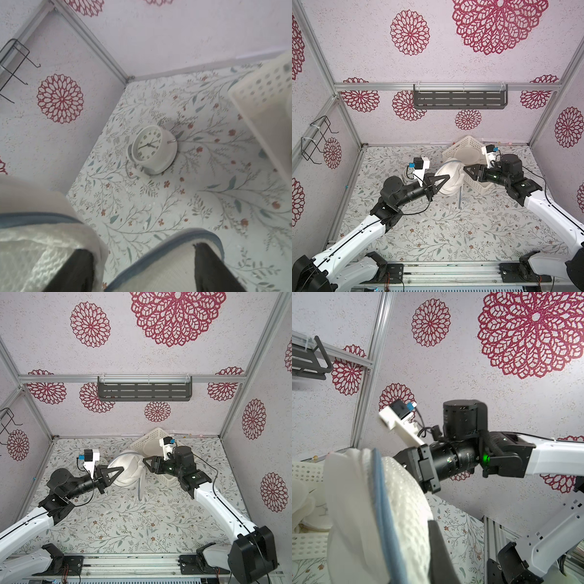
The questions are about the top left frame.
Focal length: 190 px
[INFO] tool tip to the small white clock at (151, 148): 37.2 cm
